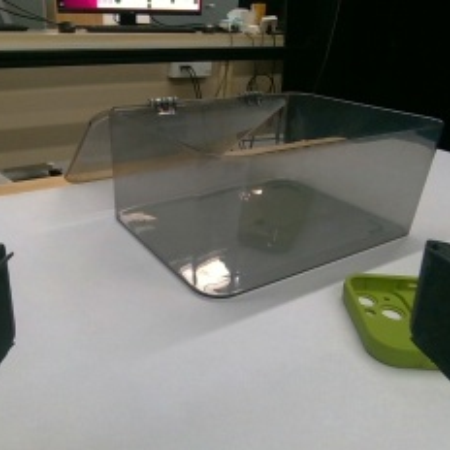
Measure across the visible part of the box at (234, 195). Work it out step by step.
Actual size ≈ 25.2 cm
Edges: (114, 201), (421, 187)
Size in pixels = √((421 - 114)² + (201 - 187)²) = 307 px
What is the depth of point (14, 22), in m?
1.762
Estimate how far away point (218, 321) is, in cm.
25.6
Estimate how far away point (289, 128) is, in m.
0.460
